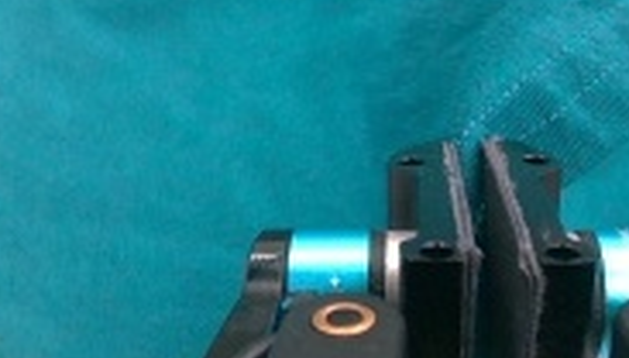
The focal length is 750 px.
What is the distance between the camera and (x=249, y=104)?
165 mm

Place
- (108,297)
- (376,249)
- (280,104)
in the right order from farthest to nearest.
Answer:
1. (280,104)
2. (108,297)
3. (376,249)

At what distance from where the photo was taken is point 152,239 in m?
0.147

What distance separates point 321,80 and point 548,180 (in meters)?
0.079

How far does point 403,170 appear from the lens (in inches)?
4.25

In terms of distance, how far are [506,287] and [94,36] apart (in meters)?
0.119

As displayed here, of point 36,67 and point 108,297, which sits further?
point 36,67

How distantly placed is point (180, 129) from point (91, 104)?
19 mm

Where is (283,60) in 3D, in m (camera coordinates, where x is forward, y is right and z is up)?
(0.172, -0.006, 0.027)

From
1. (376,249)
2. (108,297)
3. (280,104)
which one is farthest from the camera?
(280,104)

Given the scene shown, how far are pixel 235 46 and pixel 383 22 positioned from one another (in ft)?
0.115

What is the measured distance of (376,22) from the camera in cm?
17.8

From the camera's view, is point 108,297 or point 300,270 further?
point 108,297

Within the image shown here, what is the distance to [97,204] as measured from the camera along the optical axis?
151 millimetres

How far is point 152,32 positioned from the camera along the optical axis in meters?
0.175

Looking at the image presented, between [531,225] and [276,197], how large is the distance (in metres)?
0.070

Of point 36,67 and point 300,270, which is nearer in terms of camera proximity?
point 300,270

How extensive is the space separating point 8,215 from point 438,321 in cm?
9.7

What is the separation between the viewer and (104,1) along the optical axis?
177mm

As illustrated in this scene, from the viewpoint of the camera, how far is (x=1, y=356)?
0.440 ft

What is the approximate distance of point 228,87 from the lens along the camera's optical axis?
0.551ft

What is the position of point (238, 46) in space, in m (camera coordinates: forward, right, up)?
(0.174, -0.017, 0.030)

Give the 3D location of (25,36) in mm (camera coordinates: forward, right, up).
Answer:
(170, -62, 31)
